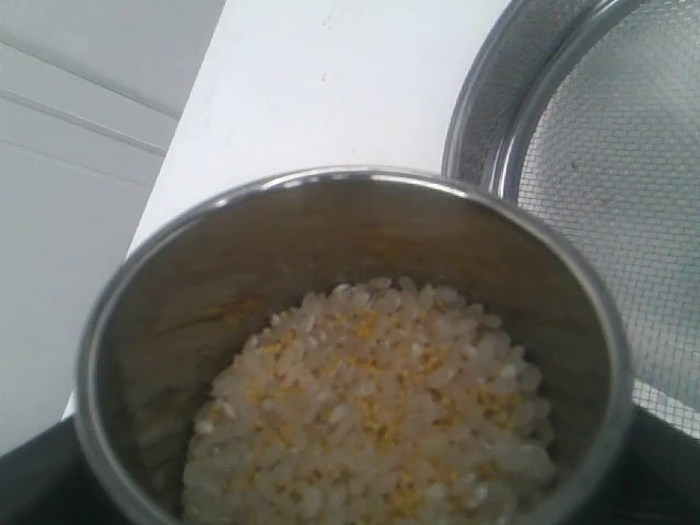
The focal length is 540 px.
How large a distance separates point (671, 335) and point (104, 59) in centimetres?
83.8

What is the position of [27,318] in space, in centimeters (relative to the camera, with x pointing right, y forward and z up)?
(-48.9, 83.0, -12.3)

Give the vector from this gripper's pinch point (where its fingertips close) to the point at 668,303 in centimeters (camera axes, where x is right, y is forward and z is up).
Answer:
(11.0, 6.9, 0.9)

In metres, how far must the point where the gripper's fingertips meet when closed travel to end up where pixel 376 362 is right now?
0.019

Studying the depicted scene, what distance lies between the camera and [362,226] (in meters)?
0.112

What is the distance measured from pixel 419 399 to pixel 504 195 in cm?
15.3

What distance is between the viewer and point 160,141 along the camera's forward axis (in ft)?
2.996

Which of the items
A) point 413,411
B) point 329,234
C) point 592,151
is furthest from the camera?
point 592,151

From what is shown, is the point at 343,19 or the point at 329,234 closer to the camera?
the point at 329,234

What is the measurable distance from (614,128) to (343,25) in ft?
0.629

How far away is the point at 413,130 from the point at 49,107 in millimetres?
685

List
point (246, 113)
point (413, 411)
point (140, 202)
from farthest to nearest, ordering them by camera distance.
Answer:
1. point (140, 202)
2. point (246, 113)
3. point (413, 411)

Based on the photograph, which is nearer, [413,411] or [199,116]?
[413,411]

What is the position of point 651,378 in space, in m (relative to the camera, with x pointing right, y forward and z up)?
(0.104, 0.186, -0.048)

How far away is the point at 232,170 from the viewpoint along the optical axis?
0.383 metres

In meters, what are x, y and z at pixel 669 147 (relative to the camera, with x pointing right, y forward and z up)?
(0.120, 0.203, 0.034)

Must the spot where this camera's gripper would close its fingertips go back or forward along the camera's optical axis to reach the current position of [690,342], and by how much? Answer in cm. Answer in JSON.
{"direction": "forward", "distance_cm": 6.3}

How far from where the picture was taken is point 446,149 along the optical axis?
200 mm

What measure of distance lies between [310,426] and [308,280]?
44 millimetres

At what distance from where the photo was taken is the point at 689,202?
0.194m

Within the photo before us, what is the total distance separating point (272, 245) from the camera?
11.2 cm

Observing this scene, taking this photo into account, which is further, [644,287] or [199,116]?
[199,116]

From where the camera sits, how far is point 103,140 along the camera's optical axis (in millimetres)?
846

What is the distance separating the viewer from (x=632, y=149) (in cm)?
21.0

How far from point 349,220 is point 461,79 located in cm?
19.2

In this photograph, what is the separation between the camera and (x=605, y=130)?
0.711ft

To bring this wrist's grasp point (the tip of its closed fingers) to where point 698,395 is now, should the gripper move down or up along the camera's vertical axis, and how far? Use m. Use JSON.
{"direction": "down", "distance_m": 0.020}
